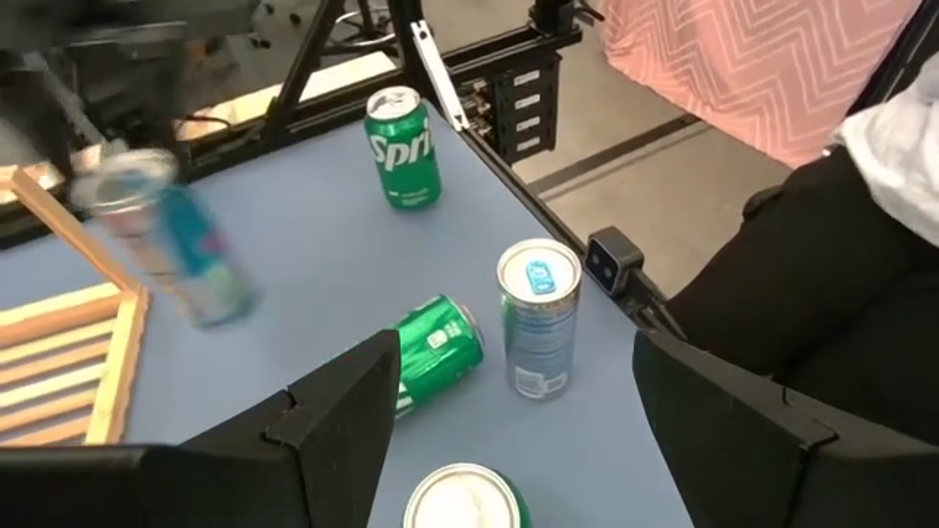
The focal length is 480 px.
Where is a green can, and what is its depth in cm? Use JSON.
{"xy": [399, 118], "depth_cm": 45.5}
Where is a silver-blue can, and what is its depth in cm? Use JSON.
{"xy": [539, 264], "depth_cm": 30.6}
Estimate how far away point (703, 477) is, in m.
0.080
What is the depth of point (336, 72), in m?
0.744
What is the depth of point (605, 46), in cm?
255.4
